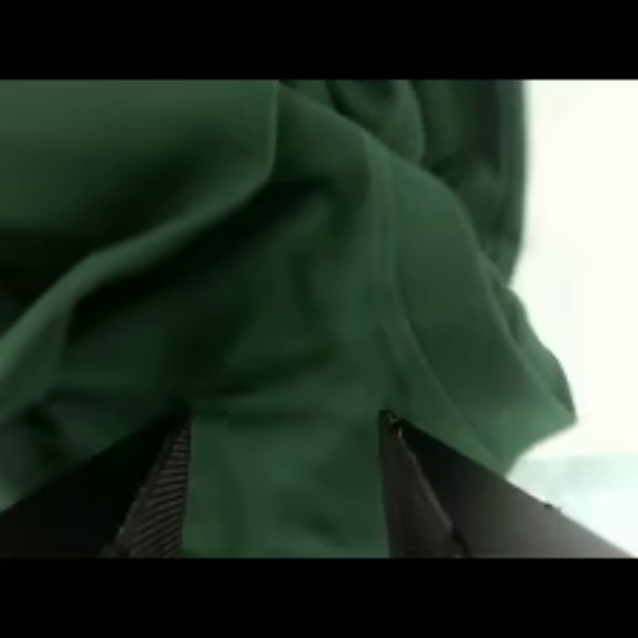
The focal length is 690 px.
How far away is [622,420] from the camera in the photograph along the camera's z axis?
245 millimetres

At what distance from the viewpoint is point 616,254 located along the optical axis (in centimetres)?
22.9

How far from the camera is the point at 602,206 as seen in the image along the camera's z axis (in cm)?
22.4

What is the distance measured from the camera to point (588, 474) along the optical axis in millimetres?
250

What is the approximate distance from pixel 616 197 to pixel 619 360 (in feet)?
0.18

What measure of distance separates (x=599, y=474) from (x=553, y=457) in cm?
1.9

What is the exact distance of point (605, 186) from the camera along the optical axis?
22.3 cm

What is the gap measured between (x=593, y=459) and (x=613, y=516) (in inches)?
1.01

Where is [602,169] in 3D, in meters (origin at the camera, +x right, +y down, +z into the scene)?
(0.099, -0.052, 0.221)

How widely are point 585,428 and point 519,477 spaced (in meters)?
0.03

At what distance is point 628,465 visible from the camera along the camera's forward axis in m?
0.25

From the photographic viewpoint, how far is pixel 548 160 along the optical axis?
0.22 metres

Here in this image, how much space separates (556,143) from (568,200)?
1.9 cm

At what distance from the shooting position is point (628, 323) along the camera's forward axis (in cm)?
23.5

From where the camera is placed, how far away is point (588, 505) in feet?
0.83

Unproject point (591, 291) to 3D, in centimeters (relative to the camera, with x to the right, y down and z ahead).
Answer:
(9.9, -1.3, 23.1)

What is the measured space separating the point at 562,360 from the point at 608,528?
7.1cm

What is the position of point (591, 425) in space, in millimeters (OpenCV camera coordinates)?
(105, 34, 244)
